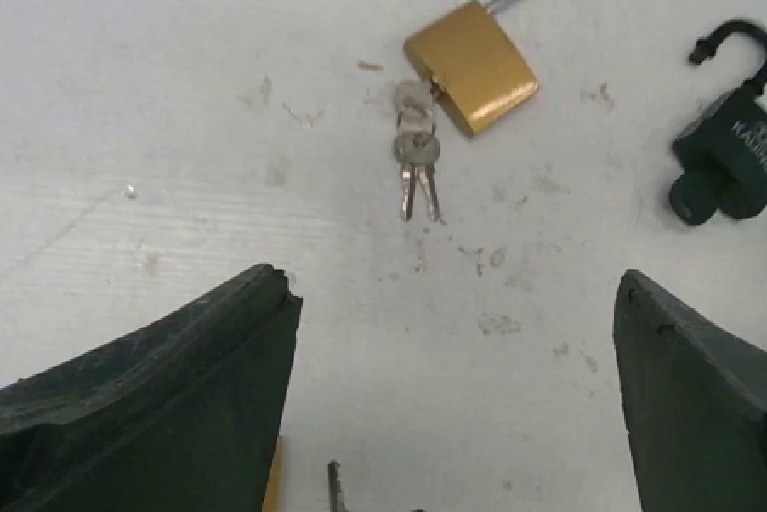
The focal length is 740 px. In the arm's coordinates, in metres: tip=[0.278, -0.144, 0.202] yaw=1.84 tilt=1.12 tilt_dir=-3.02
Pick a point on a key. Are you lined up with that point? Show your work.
Key: at (415, 145)
Where the gripper would land, going straight down: (335, 323)
Error right in the image ≈ 0.033 m
Error up in the image ≈ 0.086 m
Image right, in the arm's axes = (cos(yaw), sin(yaw)) = (cos(1.84), sin(1.84)) = (-0.266, 0.964)
Image up, in the arm's axes = (-sin(yaw), cos(yaw)) = (-0.964, -0.266)
Move = error right × image right + error up × image up = 0.033 × (-0.266, 0.964) + 0.086 × (-0.964, -0.266) = (-0.092, 0.009) m
New position = tip + move = (0.278, -0.144) + (-0.092, 0.009) = (0.186, -0.135) m
Distance to move = √((-0.092)² + 0.009²) = 0.092 m
Lined up (within 0.02 m)? 0.092 ≥ 0.02, so no
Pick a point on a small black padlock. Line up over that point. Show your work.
Small black padlock: at (730, 147)
Where the gripper would land, going straight down: (335, 323)
Error right in the image ≈ 0.193 m
Error up in the image ≈ 0.093 m
Image right, in the arm's axes = (cos(yaw), sin(yaw)) = (cos(1.84), sin(1.84)) = (-0.266, 0.964)
Image up, in the arm's axes = (-sin(yaw), cos(yaw)) = (-0.964, -0.266)
Move = error right × image right + error up × image up = 0.193 × (-0.266, 0.964) + 0.093 × (-0.964, -0.266) = (-0.141, 0.161) m
New position = tip + move = (0.278, -0.144) + (-0.141, 0.161) = (0.137, 0.017) m
Distance to move = √((-0.141)² + 0.161²) = 0.214 m
Lined up to begin with (within 0.02 m)? 0.214 ≥ 0.02, so no
